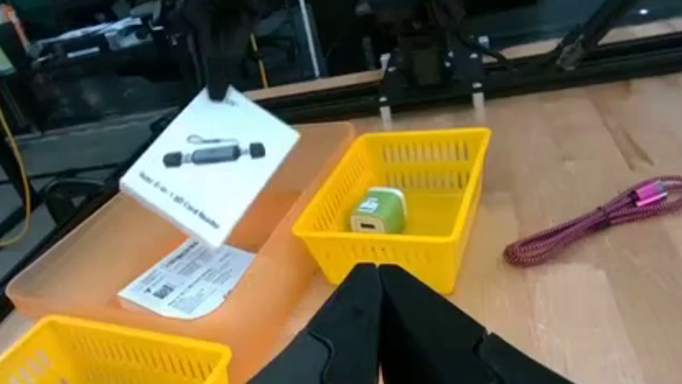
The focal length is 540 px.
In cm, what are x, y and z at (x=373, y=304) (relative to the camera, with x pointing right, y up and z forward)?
(0.5, -1.8, 8.7)

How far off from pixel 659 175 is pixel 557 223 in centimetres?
9.8

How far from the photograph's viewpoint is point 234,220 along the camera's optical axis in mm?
380

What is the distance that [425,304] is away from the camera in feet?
0.283

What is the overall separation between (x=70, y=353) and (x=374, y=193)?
0.240 meters

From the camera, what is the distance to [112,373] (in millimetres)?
318

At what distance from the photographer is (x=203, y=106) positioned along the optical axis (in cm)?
40.3

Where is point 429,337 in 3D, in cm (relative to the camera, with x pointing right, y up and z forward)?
(1.2, -2.0, 7.5)

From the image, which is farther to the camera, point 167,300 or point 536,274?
point 167,300

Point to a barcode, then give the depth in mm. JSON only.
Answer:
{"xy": [183, 279], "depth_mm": 405}

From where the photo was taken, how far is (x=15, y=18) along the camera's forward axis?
215.7cm

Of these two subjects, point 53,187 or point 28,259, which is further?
point 53,187

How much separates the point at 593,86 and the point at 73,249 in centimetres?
53.9

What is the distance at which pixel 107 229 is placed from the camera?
0.432 m

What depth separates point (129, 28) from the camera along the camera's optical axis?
2.022 metres

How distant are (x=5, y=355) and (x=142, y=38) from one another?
6.163ft

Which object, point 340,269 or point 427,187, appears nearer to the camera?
point 340,269

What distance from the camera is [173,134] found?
388mm
